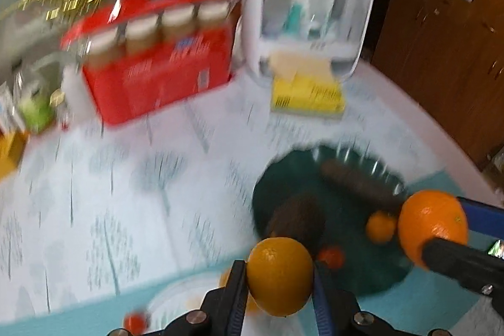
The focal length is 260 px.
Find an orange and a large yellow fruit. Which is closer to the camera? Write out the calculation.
Orange: at (382, 224), depth ~ 31.0 cm
Large yellow fruit: at (278, 264), depth ~ 11.0 cm
Comparison: 11.0 < 31.0
Closer to the camera: large yellow fruit
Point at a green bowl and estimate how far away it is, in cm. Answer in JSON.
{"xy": [372, 268], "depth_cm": 30.3}
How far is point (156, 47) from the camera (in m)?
0.339
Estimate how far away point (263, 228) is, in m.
0.304
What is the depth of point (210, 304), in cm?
9.9
